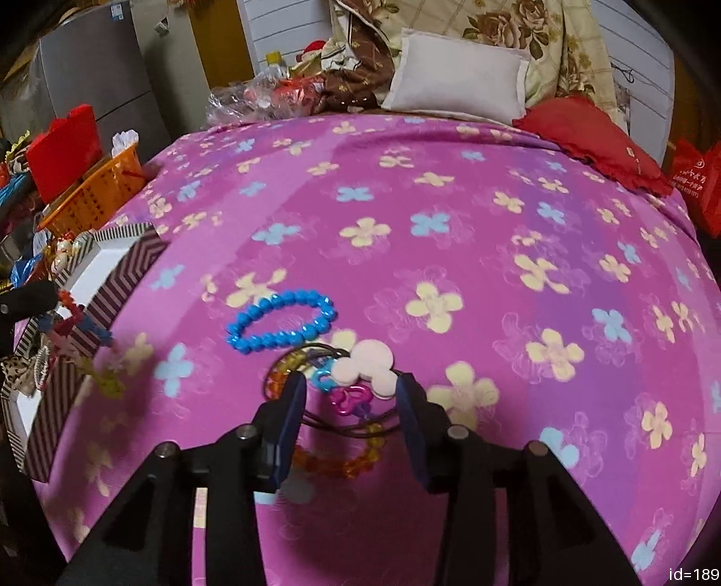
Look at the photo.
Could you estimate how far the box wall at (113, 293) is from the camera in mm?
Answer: 210 mm
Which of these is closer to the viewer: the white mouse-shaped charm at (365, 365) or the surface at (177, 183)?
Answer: the white mouse-shaped charm at (365, 365)
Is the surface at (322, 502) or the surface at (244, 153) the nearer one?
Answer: the surface at (322, 502)
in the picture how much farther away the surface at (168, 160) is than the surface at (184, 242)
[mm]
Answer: 278 mm
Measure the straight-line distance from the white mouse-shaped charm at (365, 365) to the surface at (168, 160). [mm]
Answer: 773 mm
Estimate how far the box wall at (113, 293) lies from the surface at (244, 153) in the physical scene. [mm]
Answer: 374 mm
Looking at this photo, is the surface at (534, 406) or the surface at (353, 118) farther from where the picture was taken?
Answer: the surface at (353, 118)
